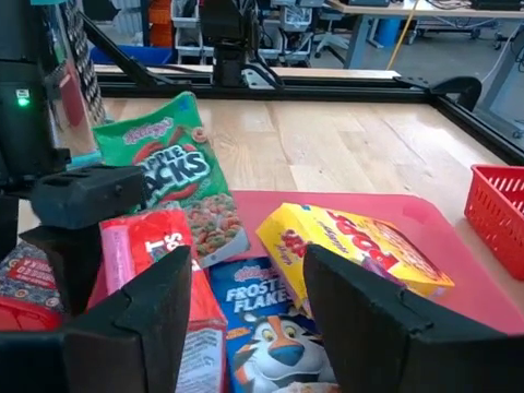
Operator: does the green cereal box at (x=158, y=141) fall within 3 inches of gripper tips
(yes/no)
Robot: No
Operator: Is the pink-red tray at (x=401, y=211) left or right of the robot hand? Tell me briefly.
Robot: Should be right.
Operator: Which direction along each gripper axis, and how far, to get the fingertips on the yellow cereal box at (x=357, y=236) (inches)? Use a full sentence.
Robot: It's 3.4 inches right, 2.0 inches down and 4.6 inches forward in the gripper's frame.
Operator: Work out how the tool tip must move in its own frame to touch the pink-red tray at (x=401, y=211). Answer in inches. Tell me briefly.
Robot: You'd move 5.8 inches right, 2.3 inches down and 7.0 inches forward.
